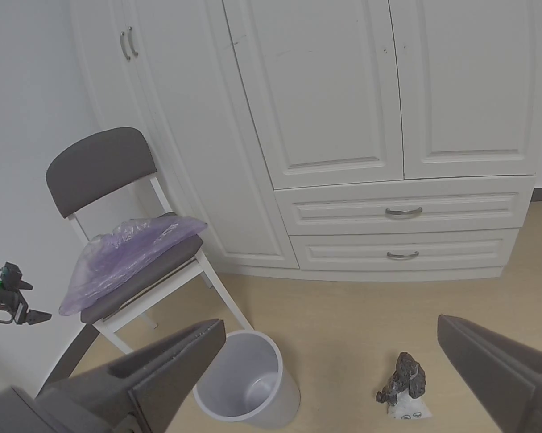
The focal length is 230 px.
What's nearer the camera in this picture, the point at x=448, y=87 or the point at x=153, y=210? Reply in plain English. Out of the point at x=448, y=87 and the point at x=153, y=210, closest to the camera is the point at x=448, y=87.
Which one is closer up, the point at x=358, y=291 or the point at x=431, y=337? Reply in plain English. In the depth comparison of the point at x=358, y=291 and the point at x=431, y=337, the closer one is the point at x=431, y=337.
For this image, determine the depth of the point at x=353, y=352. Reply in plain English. The z-distance from the camera to the point at x=353, y=352 is 25.1 in.
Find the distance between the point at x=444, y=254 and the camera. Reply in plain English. In this image, the depth of the point at x=444, y=254 is roughly 24.6 in.
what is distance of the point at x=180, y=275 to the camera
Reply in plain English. The distance from the camera to the point at x=180, y=275 is 24.8 in.
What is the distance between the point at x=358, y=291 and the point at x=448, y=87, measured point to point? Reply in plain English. The distance from the point at x=358, y=291 to the point at x=448, y=87 is 29.3 in.
